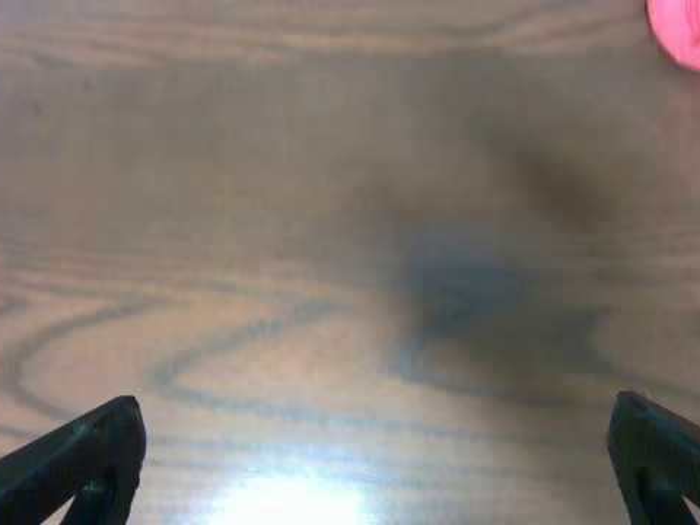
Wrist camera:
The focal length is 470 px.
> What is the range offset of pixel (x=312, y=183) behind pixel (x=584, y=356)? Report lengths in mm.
50
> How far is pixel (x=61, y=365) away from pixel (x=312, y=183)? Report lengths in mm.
185
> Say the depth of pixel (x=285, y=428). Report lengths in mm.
261
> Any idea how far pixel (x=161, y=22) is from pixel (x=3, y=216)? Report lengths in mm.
177
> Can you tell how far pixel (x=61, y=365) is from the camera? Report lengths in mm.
287
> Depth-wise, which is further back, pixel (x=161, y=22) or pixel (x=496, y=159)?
pixel (x=161, y=22)
